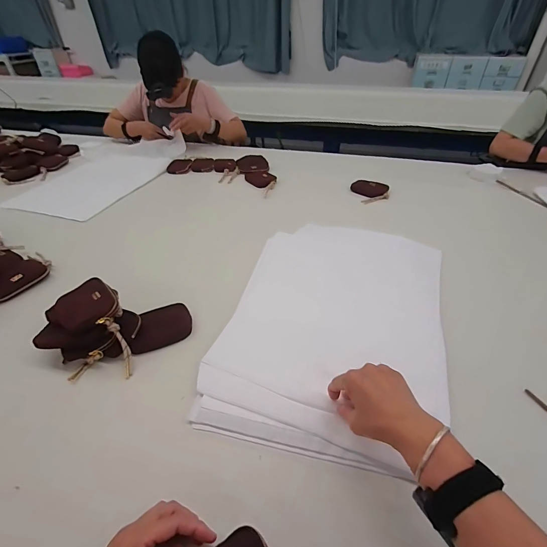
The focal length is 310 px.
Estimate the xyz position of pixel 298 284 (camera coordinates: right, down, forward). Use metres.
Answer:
(0.053, 0.024, 0.658)

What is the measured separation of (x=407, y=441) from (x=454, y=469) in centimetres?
4.2

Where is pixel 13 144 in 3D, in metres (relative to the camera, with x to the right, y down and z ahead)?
(-1.023, -0.508, 1.212)

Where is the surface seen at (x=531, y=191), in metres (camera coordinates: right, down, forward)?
(0.886, -0.280, 1.058)

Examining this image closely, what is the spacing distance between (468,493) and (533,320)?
1.391 feet

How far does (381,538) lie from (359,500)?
0.040 metres

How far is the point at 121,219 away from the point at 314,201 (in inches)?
23.70

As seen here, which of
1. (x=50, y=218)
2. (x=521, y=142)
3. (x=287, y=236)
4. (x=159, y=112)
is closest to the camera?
(x=287, y=236)

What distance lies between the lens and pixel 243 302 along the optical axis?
24.56 inches

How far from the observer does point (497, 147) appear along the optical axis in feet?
4.265

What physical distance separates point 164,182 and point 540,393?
1162 mm

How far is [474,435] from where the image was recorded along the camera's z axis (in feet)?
1.752

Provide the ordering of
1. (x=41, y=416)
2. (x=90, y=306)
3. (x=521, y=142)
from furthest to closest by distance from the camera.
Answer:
(x=521, y=142), (x=90, y=306), (x=41, y=416)

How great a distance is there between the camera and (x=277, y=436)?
1.392ft

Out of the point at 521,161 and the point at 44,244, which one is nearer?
the point at 44,244

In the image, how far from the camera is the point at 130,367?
0.517m

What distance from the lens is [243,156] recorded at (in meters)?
1.292

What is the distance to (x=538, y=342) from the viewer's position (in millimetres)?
527

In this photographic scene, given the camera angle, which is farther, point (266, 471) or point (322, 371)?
point (322, 371)

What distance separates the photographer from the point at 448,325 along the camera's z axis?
635 mm

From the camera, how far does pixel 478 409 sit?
54.7cm

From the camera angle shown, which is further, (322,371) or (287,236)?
(287,236)

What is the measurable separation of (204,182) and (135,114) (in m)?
0.683
